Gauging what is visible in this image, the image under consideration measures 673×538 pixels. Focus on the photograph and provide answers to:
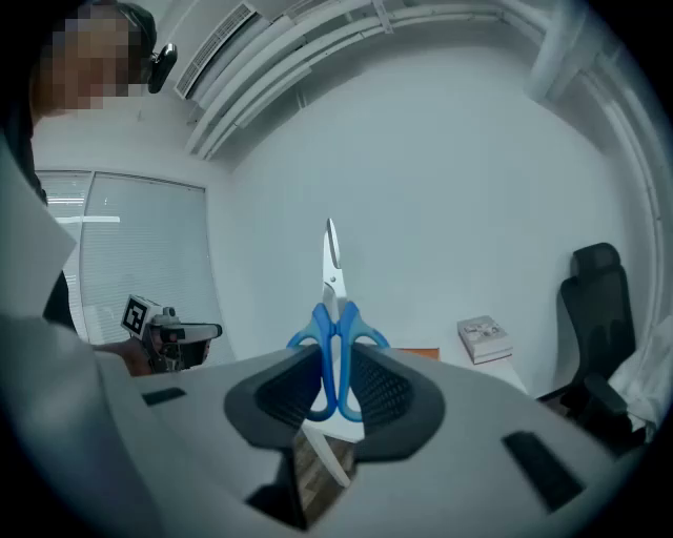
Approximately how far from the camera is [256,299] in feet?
4.062

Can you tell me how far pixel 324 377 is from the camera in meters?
0.101

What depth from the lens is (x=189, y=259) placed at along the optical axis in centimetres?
100.3

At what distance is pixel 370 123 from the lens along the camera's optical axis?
0.751m

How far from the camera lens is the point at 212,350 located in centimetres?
100.7

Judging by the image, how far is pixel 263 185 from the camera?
1.181m

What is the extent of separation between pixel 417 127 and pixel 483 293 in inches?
36.71

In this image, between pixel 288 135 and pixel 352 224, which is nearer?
pixel 352 224

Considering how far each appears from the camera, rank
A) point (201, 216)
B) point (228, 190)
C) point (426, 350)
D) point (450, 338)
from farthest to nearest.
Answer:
point (228, 190) > point (201, 216) > point (450, 338) > point (426, 350)

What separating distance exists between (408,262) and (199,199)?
1770 mm

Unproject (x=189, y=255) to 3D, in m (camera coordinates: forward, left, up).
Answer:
(1.006, 1.188, 0.090)

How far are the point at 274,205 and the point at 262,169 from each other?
40.6cm

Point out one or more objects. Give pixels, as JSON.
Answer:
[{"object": "scissors", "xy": [331, 315]}]

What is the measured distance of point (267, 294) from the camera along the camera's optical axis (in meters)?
1.214

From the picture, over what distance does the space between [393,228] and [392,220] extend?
44 mm

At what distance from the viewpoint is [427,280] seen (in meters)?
0.730

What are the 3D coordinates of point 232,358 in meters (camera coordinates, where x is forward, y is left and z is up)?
(1.109, 0.897, -0.792)

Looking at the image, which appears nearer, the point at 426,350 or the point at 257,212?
the point at 426,350
